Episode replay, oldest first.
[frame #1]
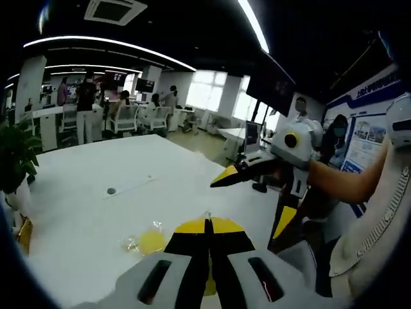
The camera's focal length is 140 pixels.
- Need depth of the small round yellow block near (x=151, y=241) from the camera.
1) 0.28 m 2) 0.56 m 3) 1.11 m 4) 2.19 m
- 1
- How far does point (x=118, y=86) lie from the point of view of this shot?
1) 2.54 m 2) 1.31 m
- 1
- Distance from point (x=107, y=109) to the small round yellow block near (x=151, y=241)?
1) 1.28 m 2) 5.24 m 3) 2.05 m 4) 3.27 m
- 4
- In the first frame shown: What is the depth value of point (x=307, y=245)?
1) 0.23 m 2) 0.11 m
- 1
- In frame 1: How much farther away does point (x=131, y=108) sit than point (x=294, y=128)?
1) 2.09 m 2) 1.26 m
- 1
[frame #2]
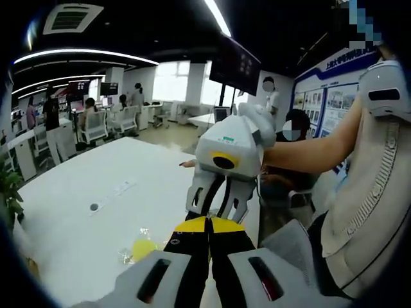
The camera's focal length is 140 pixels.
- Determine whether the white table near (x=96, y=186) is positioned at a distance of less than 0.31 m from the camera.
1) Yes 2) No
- 2
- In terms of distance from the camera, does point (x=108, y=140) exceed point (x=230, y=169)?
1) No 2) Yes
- 2
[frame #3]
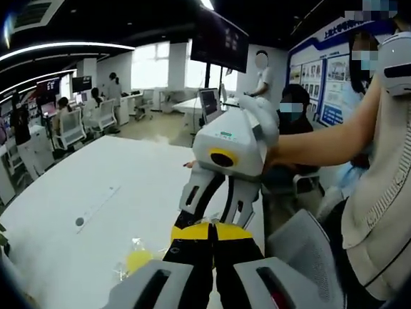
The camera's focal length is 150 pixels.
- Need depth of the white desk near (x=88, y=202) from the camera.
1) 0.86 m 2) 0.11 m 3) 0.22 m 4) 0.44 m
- 4
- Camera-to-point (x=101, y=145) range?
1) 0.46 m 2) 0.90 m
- 2
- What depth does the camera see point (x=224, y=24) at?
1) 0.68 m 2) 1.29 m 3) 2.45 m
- 1
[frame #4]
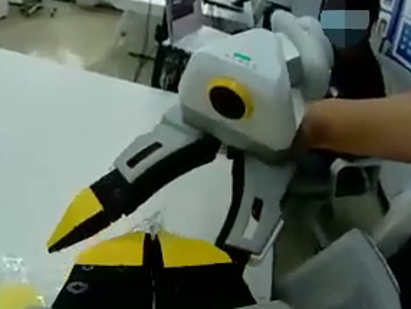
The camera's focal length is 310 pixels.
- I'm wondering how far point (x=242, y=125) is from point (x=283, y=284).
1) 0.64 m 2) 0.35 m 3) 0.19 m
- 2
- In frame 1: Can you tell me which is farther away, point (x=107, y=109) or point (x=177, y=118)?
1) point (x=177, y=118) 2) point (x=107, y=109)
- 1
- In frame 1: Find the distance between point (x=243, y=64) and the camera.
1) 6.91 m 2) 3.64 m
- 2
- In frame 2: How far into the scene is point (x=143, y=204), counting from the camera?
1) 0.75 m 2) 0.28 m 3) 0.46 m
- 3
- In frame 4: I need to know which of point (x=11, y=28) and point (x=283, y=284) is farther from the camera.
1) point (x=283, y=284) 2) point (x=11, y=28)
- 2
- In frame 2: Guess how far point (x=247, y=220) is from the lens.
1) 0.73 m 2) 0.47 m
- 2
